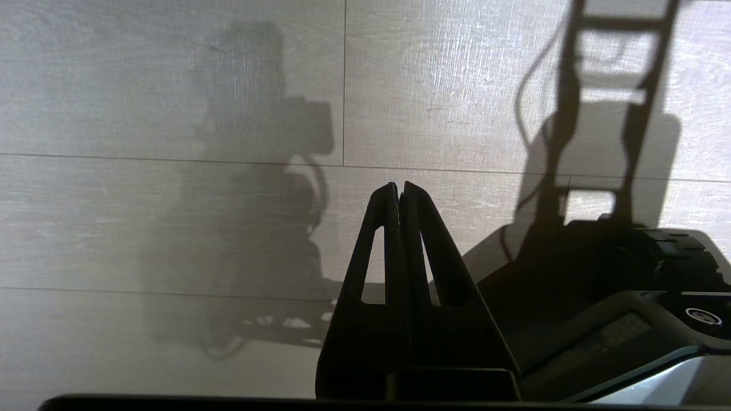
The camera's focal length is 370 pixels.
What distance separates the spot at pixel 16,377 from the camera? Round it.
About 60 centimetres
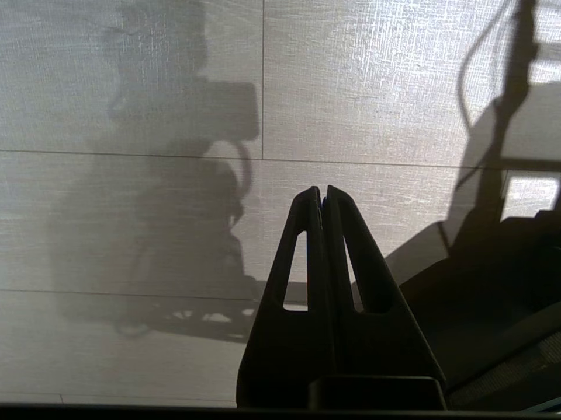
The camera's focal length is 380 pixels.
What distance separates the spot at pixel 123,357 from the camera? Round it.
About 57 centimetres
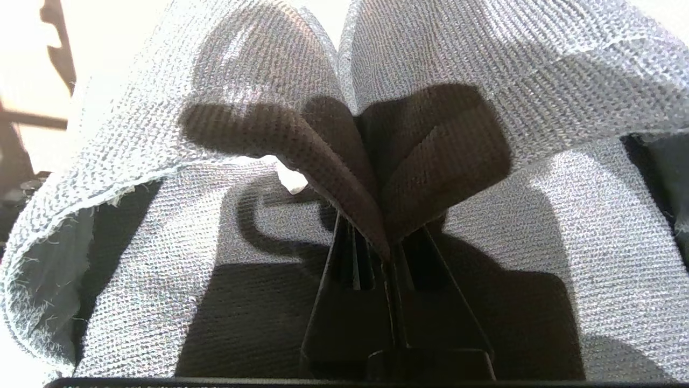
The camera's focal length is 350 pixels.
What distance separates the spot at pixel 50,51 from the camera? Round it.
About 39 centimetres
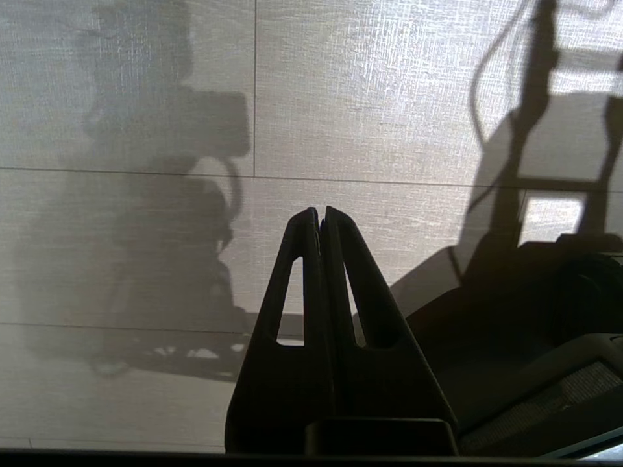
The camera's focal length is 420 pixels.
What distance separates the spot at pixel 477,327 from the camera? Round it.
About 51 centimetres
